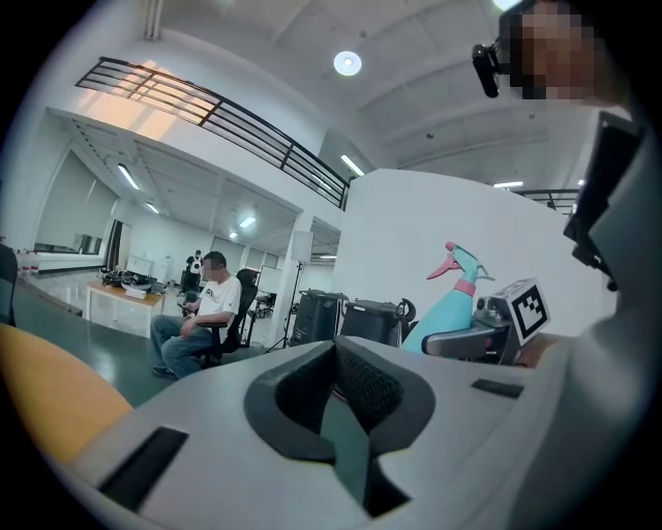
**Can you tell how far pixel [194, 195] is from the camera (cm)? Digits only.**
275.0

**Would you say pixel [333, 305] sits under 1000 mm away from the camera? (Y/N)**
N

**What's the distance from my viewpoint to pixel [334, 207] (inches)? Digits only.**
122.5

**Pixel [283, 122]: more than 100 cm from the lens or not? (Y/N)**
Y

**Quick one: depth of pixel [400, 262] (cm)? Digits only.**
220.3

